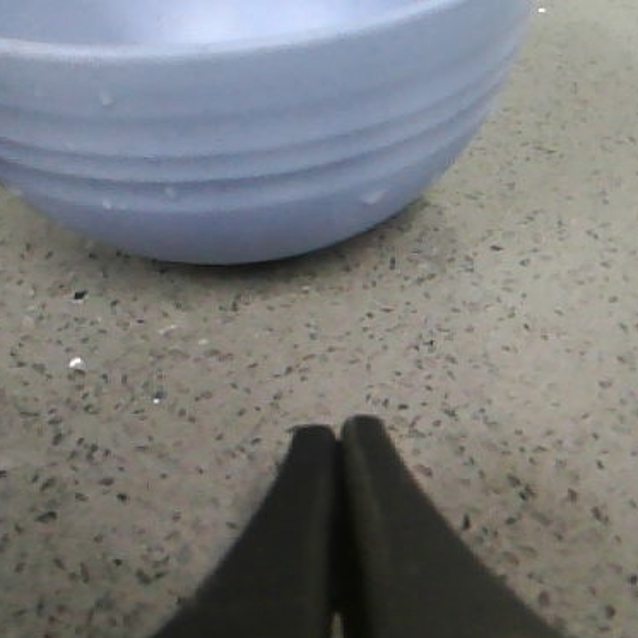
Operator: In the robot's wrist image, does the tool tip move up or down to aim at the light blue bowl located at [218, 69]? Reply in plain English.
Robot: Seen from the hand camera, aiming at the light blue bowl calls for a shift up.
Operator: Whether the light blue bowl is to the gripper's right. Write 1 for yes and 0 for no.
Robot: 0
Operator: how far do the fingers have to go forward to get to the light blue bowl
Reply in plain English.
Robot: The forward offset of the light blue bowl from the gripper's fingertips along the gripper's axis is 1.4 in.
